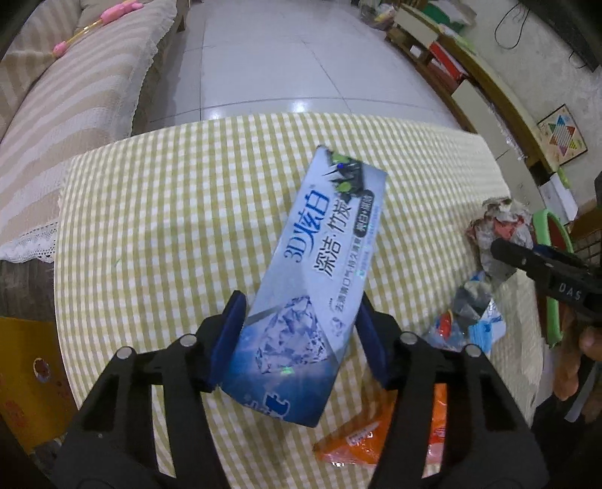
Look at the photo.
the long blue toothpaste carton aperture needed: 4.8cm
